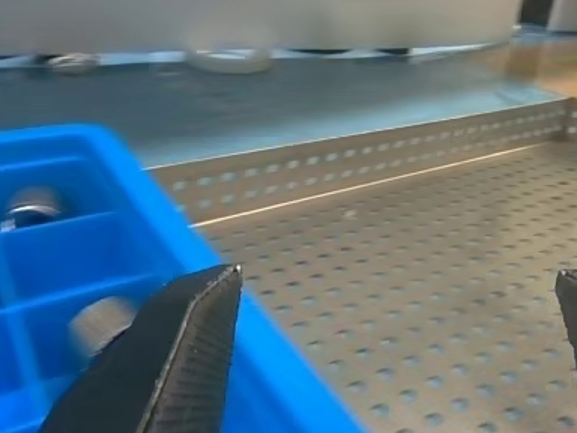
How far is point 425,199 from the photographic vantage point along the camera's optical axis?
393 mm

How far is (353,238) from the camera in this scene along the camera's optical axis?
0.344 metres

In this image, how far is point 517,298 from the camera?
297 millimetres

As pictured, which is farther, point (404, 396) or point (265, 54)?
point (265, 54)

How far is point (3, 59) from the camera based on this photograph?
1.928 ft

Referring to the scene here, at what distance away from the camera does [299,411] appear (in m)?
0.154

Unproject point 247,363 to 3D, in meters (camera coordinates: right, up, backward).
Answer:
(-0.012, -0.043, -0.176)

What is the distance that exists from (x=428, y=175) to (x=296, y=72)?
27.1 centimetres

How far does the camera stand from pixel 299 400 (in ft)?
0.517

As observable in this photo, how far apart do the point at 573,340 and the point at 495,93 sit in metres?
0.581

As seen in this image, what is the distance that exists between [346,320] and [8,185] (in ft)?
0.564

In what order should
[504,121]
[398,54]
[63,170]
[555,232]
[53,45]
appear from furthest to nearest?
1. [398,54]
2. [53,45]
3. [504,121]
4. [555,232]
5. [63,170]

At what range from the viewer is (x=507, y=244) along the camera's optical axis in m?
0.346

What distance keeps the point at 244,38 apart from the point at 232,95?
0.130 metres

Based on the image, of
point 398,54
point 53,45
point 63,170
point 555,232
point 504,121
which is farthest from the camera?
point 398,54

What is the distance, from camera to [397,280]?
307 mm

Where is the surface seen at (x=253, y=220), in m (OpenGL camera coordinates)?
(-0.020, -0.003, -0.354)

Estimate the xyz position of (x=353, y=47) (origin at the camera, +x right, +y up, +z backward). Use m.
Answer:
(0.082, 0.209, -0.729)

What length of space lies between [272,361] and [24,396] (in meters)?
0.102

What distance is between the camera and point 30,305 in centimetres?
21.3

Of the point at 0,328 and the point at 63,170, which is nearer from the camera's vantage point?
the point at 0,328

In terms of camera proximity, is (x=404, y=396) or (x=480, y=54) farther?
(x=480, y=54)

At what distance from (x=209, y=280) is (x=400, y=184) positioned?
331mm
